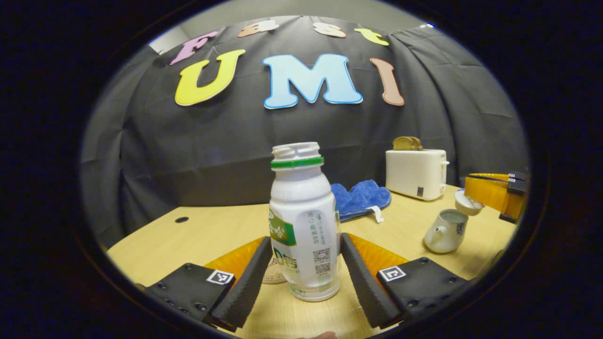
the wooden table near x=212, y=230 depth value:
315mm
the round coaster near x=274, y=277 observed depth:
168mm
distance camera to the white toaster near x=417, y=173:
347mm
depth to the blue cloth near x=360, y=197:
346mm
